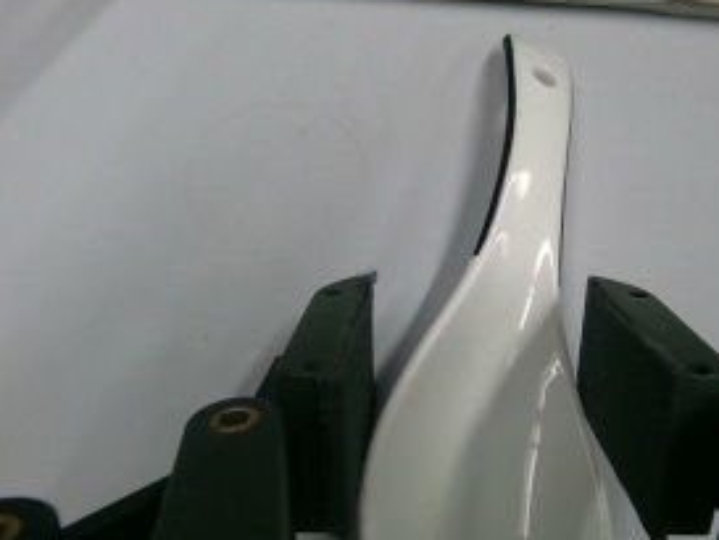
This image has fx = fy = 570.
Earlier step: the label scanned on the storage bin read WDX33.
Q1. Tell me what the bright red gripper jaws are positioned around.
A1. The jaws are dark, not bright red; they're around a spoon.

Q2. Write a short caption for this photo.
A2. A glossy white spoon with a dark rim lies between the dark jaws of a gripper on a pale surface.

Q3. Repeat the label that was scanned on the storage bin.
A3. WDX33

Q4. Find the depth of the white ceramic spoon near (501,364). (Unit: meters) Just the number.
A4. 0.092

Q5. In this picture, how far from the camera is point (314,425)? (Unit: meters) Just the number.
A5. 0.071

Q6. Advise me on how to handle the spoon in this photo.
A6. Close the jaws gently around it, since its smooth, glossy surface could slip or chip.

Q7. How far is point (427,417) to the white ceramic spoon near (501,364)? (Unit: meters) Just the number.
A7. 0.015

